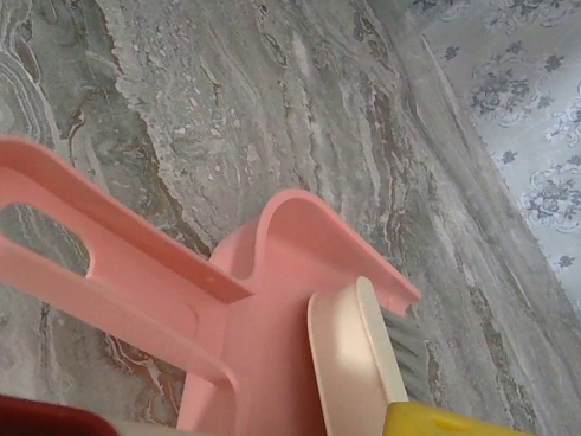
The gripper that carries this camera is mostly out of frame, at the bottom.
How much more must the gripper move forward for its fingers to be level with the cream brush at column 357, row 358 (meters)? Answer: 0.055
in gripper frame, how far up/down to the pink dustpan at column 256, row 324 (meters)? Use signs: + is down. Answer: 0.024
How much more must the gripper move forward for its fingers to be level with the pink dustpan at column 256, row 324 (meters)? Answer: 0.074
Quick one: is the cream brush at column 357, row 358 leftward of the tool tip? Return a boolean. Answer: False
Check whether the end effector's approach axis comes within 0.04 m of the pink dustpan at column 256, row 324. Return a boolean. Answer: True
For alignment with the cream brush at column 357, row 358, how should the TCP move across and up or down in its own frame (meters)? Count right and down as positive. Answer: 0.041, 0.025
